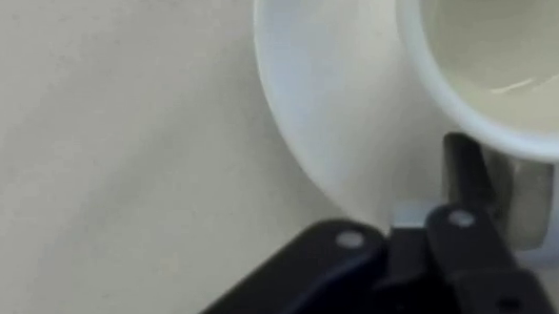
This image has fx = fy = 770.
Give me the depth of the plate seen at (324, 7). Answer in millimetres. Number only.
180
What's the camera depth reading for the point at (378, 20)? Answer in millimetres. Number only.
186
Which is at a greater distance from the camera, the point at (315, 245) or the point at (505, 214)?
point at (505, 214)
